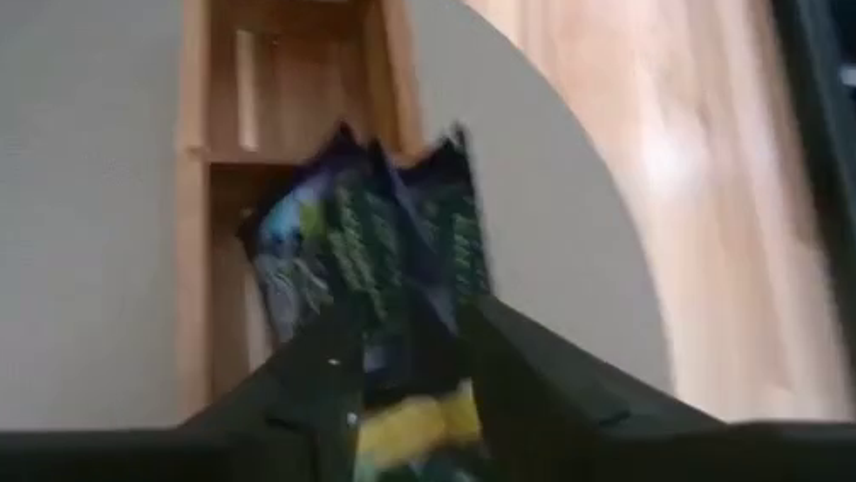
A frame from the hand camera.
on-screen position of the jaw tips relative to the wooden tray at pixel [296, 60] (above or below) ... below
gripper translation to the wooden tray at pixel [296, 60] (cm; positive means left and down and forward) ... (4.1, -3.8, 14.0)
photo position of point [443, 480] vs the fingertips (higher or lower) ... lower
